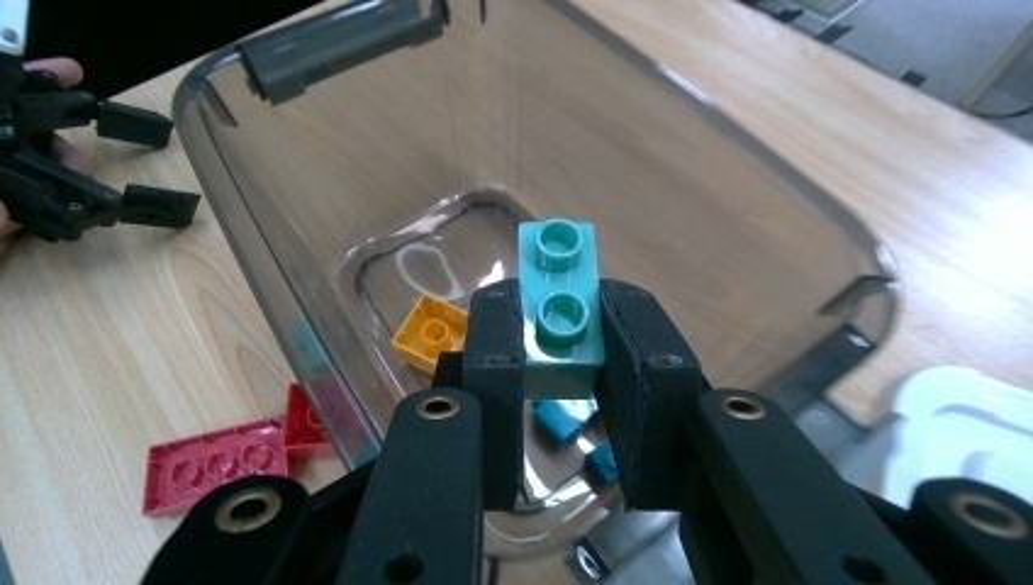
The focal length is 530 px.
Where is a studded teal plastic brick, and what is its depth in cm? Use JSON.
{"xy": [556, 240], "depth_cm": 11.5}
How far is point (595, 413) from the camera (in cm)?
25.6
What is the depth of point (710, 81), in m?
0.392
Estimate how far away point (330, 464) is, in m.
0.252
